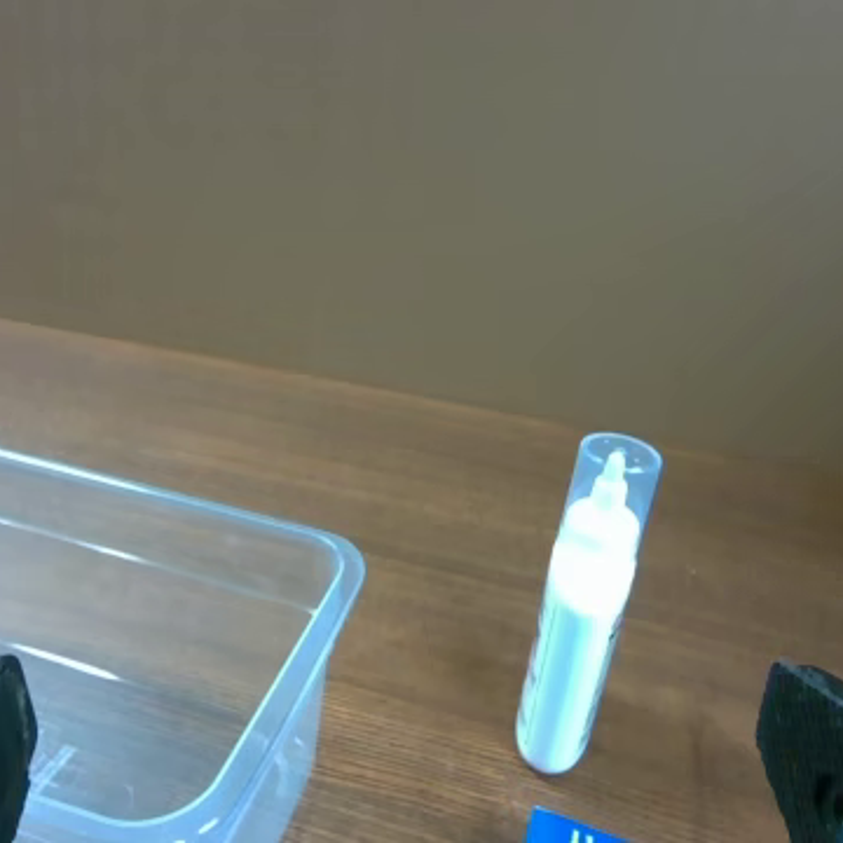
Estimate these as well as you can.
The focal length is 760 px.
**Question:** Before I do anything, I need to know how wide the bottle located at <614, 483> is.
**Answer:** 2.7 centimeters

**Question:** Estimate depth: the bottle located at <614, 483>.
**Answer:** 27.0 centimeters

